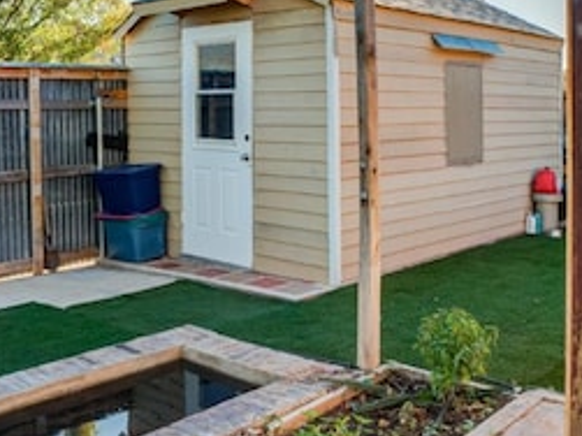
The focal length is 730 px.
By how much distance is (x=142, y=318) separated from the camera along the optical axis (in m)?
5.21

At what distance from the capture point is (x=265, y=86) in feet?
20.6

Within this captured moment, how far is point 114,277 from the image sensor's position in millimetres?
6575

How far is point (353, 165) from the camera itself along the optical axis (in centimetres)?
601

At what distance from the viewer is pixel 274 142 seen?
6.29 metres

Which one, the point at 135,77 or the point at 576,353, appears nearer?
the point at 576,353

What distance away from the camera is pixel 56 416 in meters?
3.72

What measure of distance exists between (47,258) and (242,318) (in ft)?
8.50

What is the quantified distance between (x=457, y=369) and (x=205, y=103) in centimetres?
409

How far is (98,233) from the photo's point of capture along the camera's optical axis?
7253 millimetres

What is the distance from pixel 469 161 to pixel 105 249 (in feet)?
12.3

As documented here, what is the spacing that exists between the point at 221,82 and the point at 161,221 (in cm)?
151

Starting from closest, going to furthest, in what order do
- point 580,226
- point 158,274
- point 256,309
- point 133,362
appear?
point 580,226 < point 133,362 < point 256,309 < point 158,274

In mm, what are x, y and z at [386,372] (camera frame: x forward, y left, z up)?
(3934, -484, -774)

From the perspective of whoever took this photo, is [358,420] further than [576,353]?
Yes

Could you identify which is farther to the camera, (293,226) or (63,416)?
(293,226)

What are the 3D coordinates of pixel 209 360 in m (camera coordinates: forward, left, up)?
(4.25, 0.46, -0.78)

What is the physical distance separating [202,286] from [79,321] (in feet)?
4.08

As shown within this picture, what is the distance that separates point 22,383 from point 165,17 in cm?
433

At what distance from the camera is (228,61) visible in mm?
6579

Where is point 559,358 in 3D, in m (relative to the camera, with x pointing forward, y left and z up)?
(4.27, -1.49, -0.76)

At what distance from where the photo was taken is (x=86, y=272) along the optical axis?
22.3ft

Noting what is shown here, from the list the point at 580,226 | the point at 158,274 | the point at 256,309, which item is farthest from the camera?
the point at 158,274
